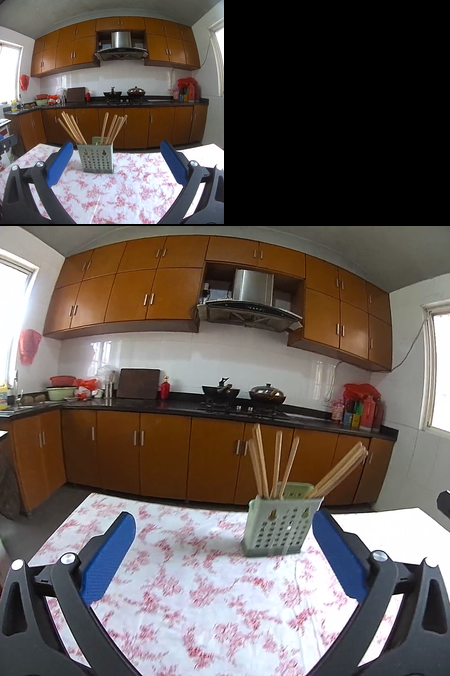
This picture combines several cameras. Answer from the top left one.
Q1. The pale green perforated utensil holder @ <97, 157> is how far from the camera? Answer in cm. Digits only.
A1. 35.8

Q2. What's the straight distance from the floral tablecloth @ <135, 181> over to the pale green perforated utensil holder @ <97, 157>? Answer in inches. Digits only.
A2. 6.5

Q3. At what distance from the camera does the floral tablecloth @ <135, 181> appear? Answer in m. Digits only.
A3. 0.322

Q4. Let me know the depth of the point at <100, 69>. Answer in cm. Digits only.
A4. 195.0

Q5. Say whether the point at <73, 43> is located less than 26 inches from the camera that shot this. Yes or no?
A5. No

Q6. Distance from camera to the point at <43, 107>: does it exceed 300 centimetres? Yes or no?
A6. No

